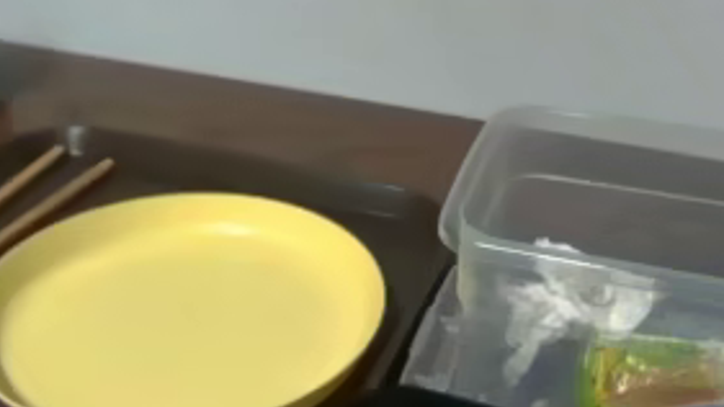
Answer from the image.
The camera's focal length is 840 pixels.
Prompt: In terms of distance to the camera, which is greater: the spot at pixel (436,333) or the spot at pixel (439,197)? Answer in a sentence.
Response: Comparing the spot at pixel (436,333) with the spot at pixel (439,197), the object at greater depth is the spot at pixel (439,197).

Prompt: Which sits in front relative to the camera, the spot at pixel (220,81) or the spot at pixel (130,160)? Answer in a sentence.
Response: Weighing the spot at pixel (220,81) against the spot at pixel (130,160) for camera distance, the nearer is the spot at pixel (130,160).

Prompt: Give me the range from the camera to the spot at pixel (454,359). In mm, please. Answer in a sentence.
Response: The scene depth at the spot at pixel (454,359) is 365 mm.

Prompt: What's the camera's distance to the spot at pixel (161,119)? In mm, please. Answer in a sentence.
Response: Measured from the camera, the spot at pixel (161,119) is 615 mm away.

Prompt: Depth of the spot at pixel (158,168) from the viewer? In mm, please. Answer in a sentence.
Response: Looking through the camera, the spot at pixel (158,168) is about 529 mm away.

